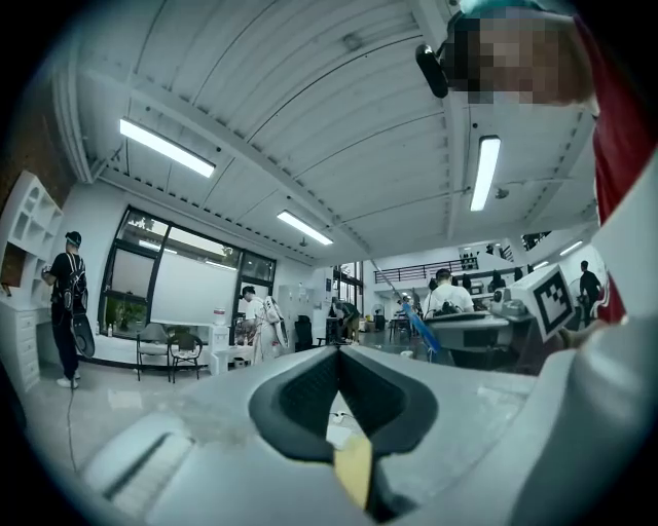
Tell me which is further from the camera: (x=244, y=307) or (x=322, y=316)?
(x=322, y=316)

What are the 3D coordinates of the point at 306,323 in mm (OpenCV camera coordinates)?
(-555, 1315, 3306)

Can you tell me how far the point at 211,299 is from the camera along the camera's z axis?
263.7cm

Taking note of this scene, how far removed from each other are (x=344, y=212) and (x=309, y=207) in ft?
2.23

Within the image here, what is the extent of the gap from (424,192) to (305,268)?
12.053 feet

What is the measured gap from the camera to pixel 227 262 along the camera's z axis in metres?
3.01

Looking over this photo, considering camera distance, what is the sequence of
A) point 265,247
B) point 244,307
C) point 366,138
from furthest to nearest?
point 265,247, point 244,307, point 366,138

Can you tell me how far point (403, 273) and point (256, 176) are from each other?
603.0 centimetres

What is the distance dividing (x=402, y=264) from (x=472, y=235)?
358.0cm

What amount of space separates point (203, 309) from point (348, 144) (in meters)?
3.63

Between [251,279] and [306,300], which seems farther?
[306,300]

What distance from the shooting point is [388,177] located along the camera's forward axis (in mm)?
1770

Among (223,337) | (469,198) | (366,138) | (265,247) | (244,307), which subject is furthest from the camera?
(265,247)

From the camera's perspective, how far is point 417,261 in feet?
19.38

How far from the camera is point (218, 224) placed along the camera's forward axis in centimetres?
260.5

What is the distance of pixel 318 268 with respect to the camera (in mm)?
4995

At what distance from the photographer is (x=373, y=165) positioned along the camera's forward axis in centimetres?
162.3

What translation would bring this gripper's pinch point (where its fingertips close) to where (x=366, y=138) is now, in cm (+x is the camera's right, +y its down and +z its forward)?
(34.3, -133.4, 118.3)

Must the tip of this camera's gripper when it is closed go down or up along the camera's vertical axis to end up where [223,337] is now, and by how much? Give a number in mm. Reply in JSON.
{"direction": "down", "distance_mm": 1191}

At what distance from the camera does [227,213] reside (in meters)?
2.52

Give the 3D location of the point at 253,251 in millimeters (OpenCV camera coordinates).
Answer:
(-1894, -319, 3502)

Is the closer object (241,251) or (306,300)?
(241,251)

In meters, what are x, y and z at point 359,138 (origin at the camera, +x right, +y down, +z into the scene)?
(0.278, -1.280, 1.299)

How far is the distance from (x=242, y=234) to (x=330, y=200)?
2.07m

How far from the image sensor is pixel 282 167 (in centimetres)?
167.9

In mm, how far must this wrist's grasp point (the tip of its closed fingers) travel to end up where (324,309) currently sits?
4352

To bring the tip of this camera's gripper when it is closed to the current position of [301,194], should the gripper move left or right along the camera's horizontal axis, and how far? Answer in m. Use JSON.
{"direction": "left", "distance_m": 0.412}
